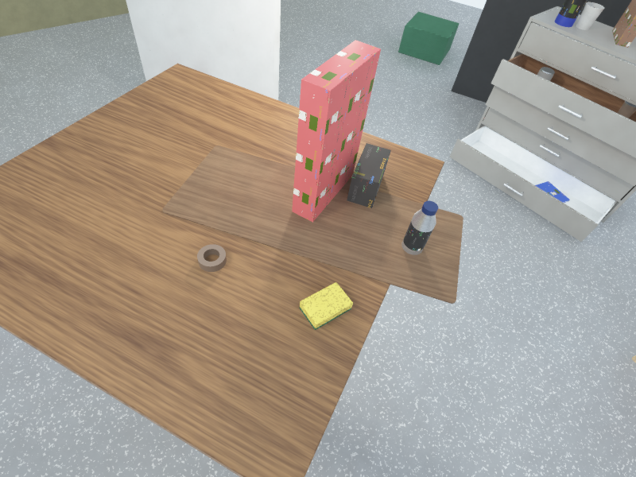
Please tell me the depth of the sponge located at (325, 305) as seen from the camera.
72.2 cm

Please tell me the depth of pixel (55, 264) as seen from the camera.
74.9 cm

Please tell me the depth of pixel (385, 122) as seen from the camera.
259.3 cm

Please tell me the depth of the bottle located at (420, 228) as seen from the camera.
78.9 cm

